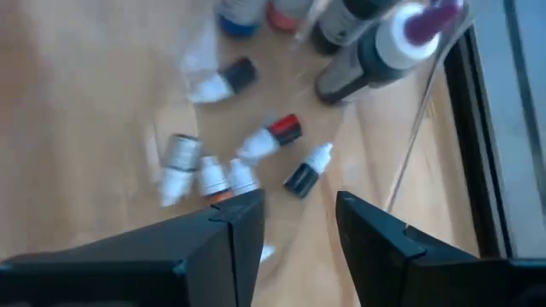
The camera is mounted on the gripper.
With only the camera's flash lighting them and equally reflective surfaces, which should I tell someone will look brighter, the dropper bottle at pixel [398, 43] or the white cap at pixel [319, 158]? the dropper bottle
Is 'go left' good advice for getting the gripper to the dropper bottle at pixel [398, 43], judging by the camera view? no
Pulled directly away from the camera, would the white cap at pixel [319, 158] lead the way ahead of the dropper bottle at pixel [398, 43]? yes
